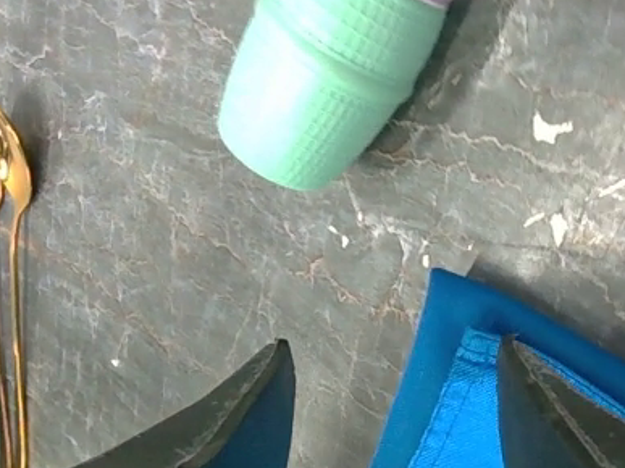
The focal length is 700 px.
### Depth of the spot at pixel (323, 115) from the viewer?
about 175 millimeters

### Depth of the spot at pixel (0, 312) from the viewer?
about 399 millimeters

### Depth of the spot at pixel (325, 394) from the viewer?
about 233 millimeters

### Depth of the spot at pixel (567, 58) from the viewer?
about 167 millimeters

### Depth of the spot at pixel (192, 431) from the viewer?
about 95 millimeters

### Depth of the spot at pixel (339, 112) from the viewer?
about 175 millimeters

